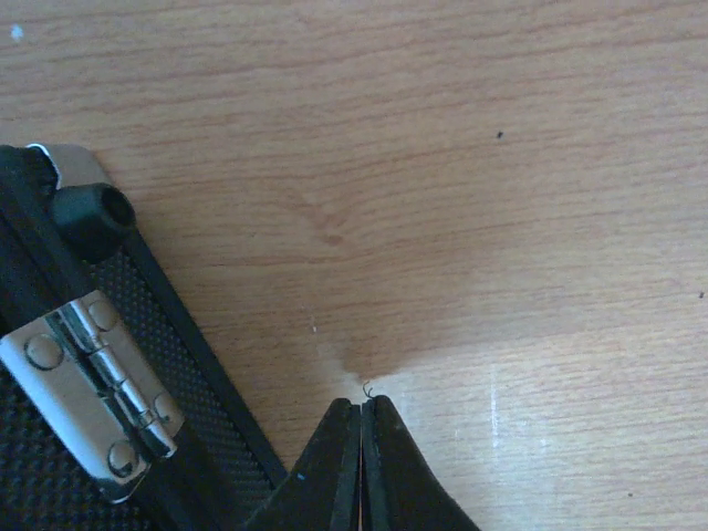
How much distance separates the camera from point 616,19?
Maybe 8.2 cm.
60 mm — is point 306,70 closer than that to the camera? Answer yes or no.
No.
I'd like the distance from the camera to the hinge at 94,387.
I'd say 6.7 cm.
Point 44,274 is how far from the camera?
It's roughly 6.5 cm from the lens.
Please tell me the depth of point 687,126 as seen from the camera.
About 8.6 cm.
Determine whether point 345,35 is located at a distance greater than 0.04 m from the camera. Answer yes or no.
Yes.
